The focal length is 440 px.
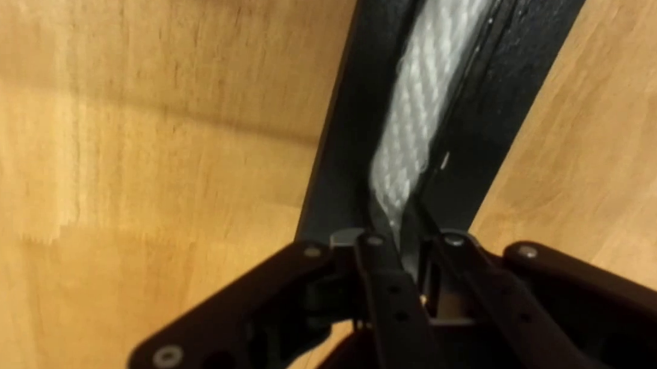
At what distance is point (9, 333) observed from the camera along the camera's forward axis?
28.5 cm

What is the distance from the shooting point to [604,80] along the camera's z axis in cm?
21.3

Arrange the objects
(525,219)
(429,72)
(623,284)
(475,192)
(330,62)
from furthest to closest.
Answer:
1. (525,219)
2. (330,62)
3. (475,192)
4. (429,72)
5. (623,284)

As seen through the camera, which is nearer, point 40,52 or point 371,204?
point 371,204

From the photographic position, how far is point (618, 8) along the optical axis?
0.195m

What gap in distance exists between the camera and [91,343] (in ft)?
0.961

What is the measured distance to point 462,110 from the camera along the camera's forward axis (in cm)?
15.7

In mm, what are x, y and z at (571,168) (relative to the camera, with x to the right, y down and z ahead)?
(128, -9, 238)

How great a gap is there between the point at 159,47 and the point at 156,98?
25mm

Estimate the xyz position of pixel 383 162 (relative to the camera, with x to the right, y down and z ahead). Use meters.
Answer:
(0.020, -0.008, 0.164)

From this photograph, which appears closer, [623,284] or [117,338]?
[623,284]

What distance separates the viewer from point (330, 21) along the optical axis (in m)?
0.192

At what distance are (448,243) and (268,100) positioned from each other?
4.64 inches

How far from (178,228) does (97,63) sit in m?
0.097

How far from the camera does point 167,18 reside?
18.8 cm

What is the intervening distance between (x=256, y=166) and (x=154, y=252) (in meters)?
0.085

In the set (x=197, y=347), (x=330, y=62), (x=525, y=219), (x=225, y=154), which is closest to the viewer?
(x=197, y=347)

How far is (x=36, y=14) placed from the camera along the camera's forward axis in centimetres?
18.4

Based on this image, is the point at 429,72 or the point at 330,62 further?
the point at 330,62

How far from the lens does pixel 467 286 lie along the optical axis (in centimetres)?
10.2

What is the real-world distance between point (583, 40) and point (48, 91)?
0.811 ft

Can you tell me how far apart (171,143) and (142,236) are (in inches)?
2.54

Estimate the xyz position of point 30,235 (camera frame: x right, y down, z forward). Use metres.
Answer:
(-0.169, 0.029, 0.245)
